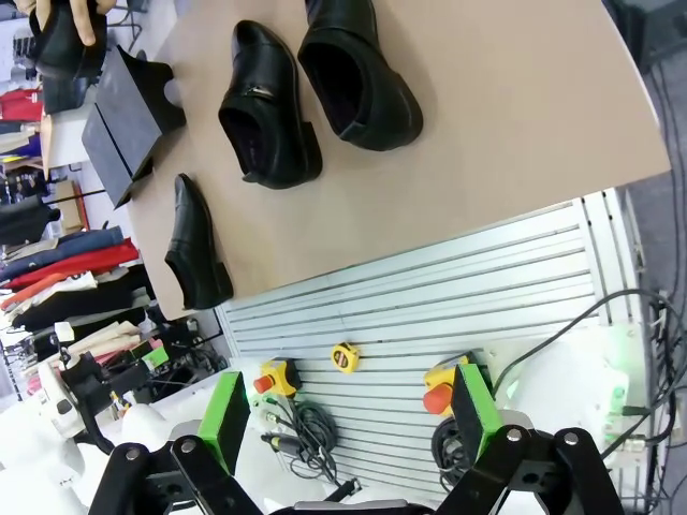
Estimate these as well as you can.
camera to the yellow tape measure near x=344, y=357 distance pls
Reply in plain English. 76.9 centimetres or so.
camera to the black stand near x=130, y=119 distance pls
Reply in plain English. 71.1 centimetres or so.
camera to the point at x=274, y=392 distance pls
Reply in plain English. 90.9 centimetres or so.
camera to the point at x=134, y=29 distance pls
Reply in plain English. 268.4 centimetres or so.
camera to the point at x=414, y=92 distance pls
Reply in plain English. 38.7 centimetres or so.
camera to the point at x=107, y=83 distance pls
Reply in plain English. 69.2 centimetres or so.
